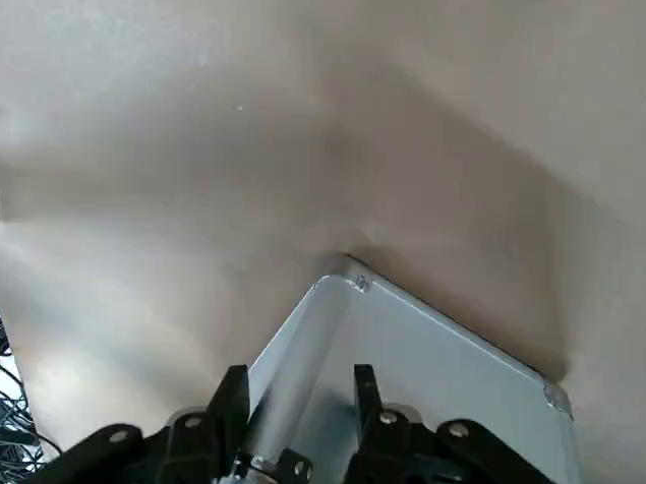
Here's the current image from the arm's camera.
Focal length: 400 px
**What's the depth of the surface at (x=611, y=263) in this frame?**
About 174 millimeters from the camera.

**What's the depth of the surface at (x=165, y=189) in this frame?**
About 237 millimeters from the camera.

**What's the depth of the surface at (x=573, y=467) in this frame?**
About 183 millimeters from the camera.

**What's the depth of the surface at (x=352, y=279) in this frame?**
About 198 millimeters from the camera.

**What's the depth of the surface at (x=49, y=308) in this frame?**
About 391 millimeters from the camera.

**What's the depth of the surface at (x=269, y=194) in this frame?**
About 214 millimeters from the camera.

